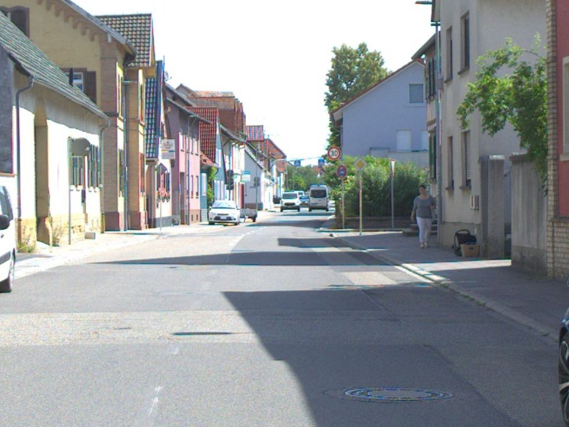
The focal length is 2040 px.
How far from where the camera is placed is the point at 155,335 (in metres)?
20.2

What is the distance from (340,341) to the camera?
1984 centimetres

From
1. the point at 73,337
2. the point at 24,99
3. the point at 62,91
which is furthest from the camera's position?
the point at 62,91

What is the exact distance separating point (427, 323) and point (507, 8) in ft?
74.3

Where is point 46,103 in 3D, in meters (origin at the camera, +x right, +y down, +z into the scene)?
(-6.20, -2.85, 52.95)

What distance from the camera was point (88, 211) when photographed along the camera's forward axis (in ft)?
202

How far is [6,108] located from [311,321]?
2900cm

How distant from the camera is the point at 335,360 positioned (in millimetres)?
17693

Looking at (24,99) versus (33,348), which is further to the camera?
(24,99)

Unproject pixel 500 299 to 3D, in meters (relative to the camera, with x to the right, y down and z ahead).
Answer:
(2.81, 1.11, 26.74)

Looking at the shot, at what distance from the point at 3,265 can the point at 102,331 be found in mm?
7312

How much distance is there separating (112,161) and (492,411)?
6049cm

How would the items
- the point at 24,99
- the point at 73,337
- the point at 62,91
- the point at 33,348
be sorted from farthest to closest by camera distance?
the point at 62,91
the point at 24,99
the point at 73,337
the point at 33,348

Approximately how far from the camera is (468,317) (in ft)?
76.2

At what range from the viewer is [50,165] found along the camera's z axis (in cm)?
5358

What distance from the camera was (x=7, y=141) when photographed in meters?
50.0

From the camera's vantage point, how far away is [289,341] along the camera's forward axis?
1950 cm

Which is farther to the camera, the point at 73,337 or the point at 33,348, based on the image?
the point at 73,337

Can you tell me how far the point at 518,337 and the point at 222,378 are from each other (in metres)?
5.30

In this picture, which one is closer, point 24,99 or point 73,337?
point 73,337

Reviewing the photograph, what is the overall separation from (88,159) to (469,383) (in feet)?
161

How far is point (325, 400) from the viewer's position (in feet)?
46.9

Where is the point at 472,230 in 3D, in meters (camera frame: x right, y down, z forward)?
(4.51, 0.39, 49.20)
